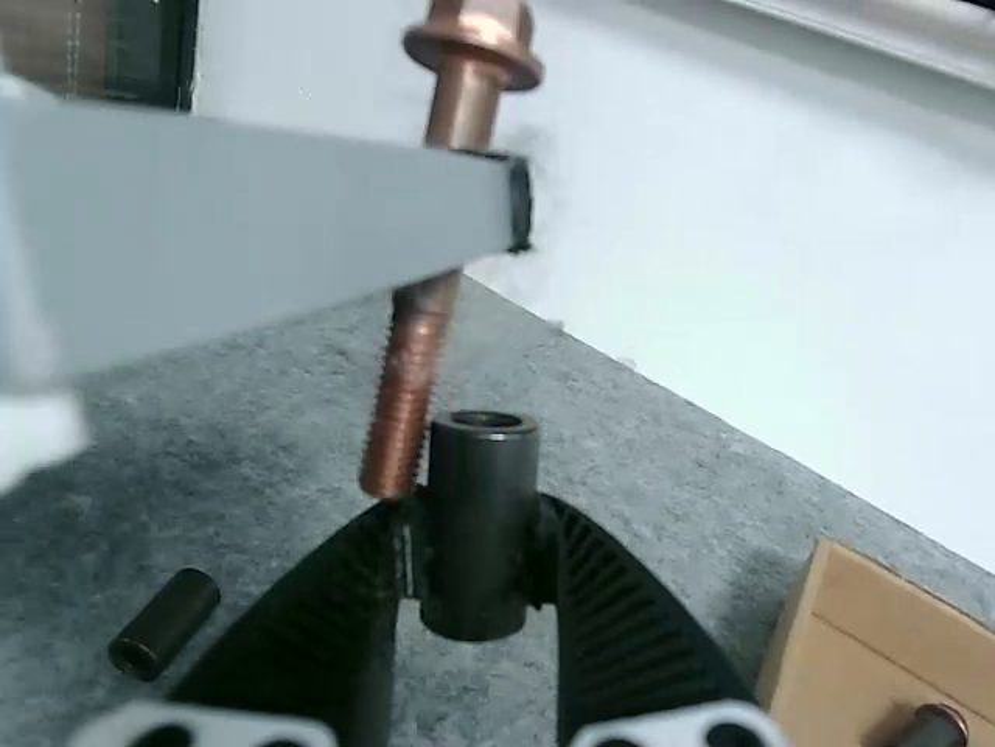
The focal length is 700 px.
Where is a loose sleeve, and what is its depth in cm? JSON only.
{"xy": [164, 623], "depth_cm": 22.8}
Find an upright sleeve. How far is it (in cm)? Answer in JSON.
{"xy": [479, 506], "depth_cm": 11.8}
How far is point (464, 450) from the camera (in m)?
0.12
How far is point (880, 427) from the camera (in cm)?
44.0
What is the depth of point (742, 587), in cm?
34.9
